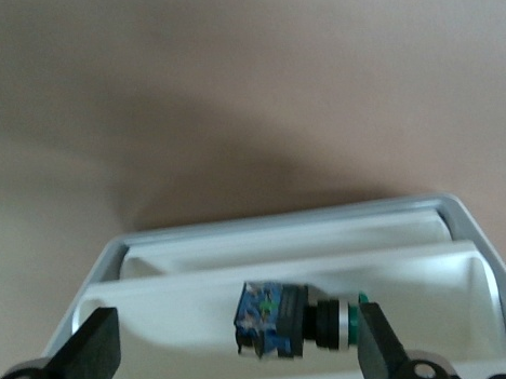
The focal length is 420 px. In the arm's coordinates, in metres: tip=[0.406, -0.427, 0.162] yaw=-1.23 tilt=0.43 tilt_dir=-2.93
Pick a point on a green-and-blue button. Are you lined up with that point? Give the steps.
Green-and-blue button: pixel (290, 321)
Spot straight below the gripper: (265, 132)
Error right in the picture ~ 0.020 m
Error up in the picture ~ -0.070 m
Picture right, in the arm's axes = (cos(yaw), sin(yaw)) = (cos(-1.23), sin(-1.23)) = (0.334, -0.942)
Picture up, in the arm's axes = (-sin(yaw), cos(yaw)) = (0.942, 0.334)
Move = error right * picture right + error up * picture up = 0.020 * (0.334, -0.942) + (-0.070) * (0.942, 0.334) = (-0.059, -0.042) m
Target = tip + move = (0.406, -0.427) + (-0.059, -0.042) = (0.347, -0.469) m
Distance to move = sqrt((-0.059)**2 + (-0.042)**2) = 0.072 m
Lined up (within 0.02 m)? 0.072 >= 0.02, so no
